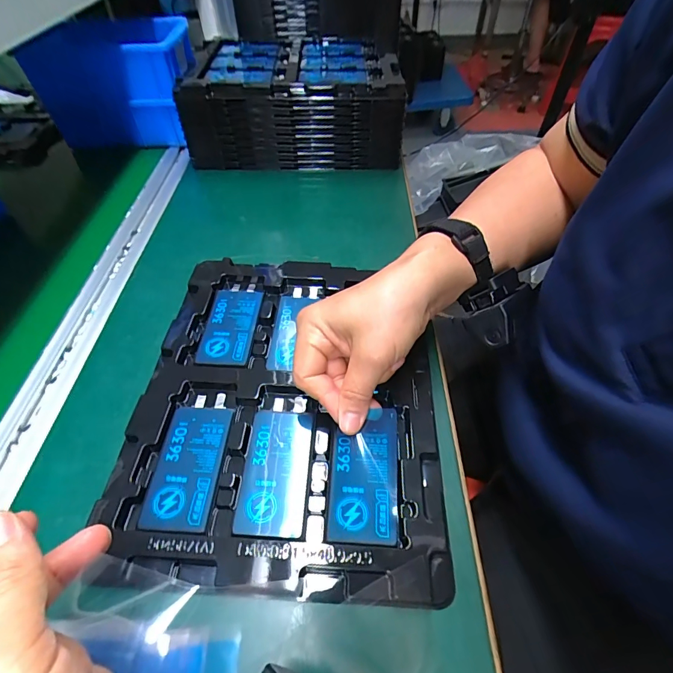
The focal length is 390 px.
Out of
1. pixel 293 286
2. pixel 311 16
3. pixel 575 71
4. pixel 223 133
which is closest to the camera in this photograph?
pixel 293 286

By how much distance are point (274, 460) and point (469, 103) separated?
2.487 metres

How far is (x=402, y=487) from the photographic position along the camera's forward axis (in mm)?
254

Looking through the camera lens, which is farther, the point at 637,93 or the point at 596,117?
the point at 596,117

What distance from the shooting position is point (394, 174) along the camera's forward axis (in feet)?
1.715

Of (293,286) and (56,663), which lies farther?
(293,286)

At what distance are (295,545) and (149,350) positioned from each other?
0.666 feet

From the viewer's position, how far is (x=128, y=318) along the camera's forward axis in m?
0.351

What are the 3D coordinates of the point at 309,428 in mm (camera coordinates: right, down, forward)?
(-19, 67, 282)

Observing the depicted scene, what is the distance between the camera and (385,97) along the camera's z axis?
1.528 ft

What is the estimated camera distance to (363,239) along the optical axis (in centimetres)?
43.2

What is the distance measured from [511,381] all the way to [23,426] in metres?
0.409

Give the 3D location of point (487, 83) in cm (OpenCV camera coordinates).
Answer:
(91.1, -152.0, 234.7)

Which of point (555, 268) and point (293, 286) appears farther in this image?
point (293, 286)

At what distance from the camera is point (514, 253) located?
0.998 ft

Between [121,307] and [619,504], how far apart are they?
39.6 cm

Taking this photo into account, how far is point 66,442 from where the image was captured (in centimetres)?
28.0

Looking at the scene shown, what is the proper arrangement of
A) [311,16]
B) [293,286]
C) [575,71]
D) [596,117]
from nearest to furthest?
[596,117], [293,286], [311,16], [575,71]

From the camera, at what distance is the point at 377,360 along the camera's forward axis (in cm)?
24.3

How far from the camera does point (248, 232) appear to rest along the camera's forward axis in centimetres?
44.1

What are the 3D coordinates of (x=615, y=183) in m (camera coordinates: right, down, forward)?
(0.151, -0.083, 0.211)

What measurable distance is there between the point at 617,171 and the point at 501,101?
101.48 inches

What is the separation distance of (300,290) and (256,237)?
0.103m
